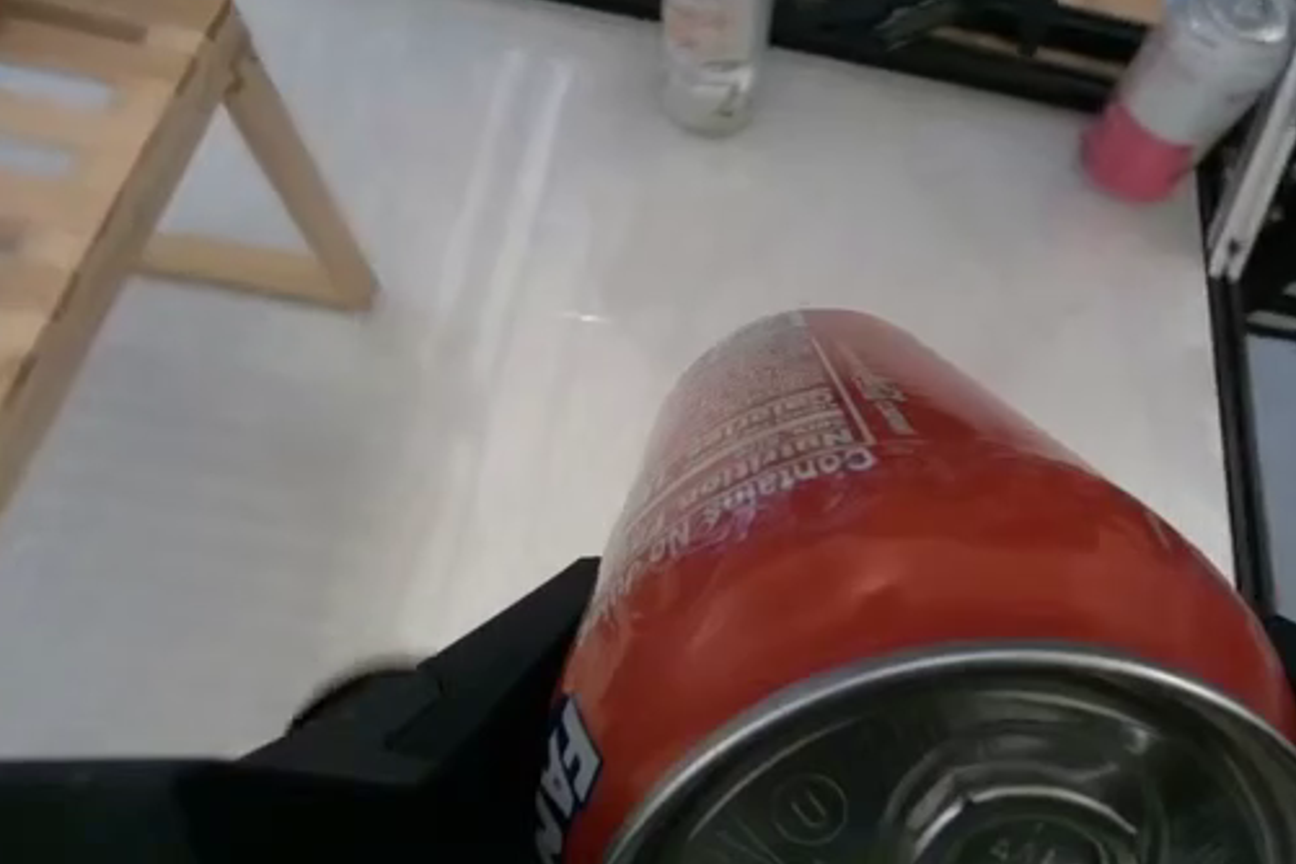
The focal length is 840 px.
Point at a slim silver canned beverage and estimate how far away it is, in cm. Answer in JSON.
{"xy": [712, 34], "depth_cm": 42.3}
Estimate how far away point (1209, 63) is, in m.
0.425
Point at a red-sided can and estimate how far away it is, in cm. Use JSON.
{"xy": [927, 697], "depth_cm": 6.3}
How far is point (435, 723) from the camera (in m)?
0.065
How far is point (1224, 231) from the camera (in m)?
0.505
